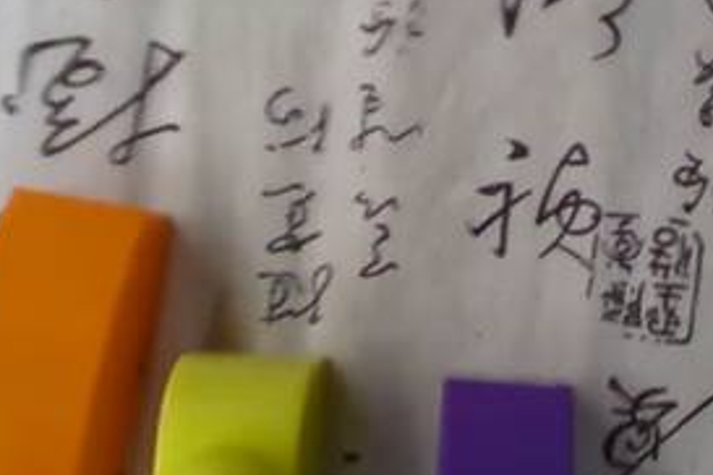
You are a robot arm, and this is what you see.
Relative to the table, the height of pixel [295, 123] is 0 mm.
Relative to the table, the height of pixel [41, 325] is 31 mm.
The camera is 291 mm above the table.
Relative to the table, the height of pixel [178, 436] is 38 mm.
